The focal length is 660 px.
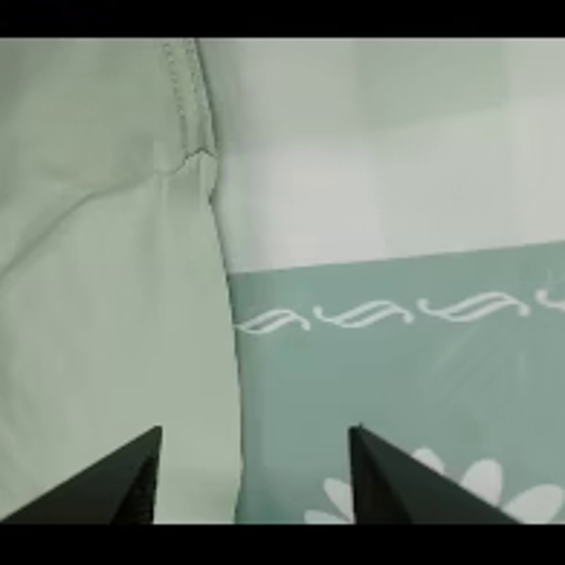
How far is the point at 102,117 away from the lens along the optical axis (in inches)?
9.08

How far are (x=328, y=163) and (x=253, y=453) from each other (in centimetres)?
12.4

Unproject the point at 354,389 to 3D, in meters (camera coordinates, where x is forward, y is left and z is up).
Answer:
(0.243, -0.026, -0.039)

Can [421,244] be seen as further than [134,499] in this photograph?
Yes

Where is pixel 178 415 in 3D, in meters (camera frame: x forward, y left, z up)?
(0.274, 0.044, -0.056)

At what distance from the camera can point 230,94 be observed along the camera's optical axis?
214mm

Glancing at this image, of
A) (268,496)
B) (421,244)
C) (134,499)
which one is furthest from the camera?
(268,496)

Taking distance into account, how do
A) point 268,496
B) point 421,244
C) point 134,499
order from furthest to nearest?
point 268,496 → point 421,244 → point 134,499

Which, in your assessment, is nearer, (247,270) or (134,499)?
(134,499)

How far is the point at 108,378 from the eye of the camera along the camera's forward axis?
279 mm

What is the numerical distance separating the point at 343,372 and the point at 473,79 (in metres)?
0.107

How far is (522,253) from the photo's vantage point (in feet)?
0.679

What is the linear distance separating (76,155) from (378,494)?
158 mm

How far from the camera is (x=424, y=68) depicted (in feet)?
0.638

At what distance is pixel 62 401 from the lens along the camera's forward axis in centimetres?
29.2

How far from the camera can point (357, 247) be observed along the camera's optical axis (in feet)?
0.726

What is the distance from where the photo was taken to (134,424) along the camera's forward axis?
0.932ft

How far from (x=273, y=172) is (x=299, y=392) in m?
0.084

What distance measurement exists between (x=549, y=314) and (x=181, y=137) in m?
0.132

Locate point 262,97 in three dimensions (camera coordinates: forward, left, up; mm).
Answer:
(211, 6, 58)

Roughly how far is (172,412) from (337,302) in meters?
0.092

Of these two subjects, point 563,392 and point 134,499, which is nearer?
point 134,499

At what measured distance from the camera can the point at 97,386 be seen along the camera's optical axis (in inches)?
11.12
